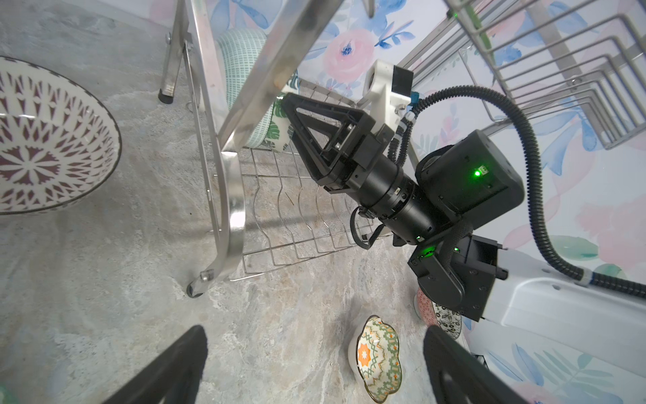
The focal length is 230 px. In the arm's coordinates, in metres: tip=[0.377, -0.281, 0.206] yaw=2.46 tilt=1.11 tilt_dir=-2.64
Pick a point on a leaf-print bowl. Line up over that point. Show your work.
Leaf-print bowl: pixel (373, 349)
Where the gripper would land: (198, 342)
Gap right in the picture ≈ 0.259 m
Gap up in the picture ≈ -0.010 m
Picture right, in the arm's axes = (cos(yaw), sin(yaw)) = (cos(2.46), sin(2.46)) = (-0.777, 0.630)
Picture up, in the arm's axes = (-sin(yaw), cos(yaw)) = (-0.630, -0.777)
Move = gap right · picture right + gap up · picture up = 0.259 · (-0.777, 0.630) + (-0.010) · (-0.630, -0.777) = (-0.195, 0.171) m
New position = tip + move = (0.377, -0.281) + (-0.195, 0.171) = (0.182, -0.110) m
Length of the move = √((-0.195)² + 0.171²) = 0.259 m
Lined up before the move (within 0.02 m)? 0.259 ≥ 0.02, so no
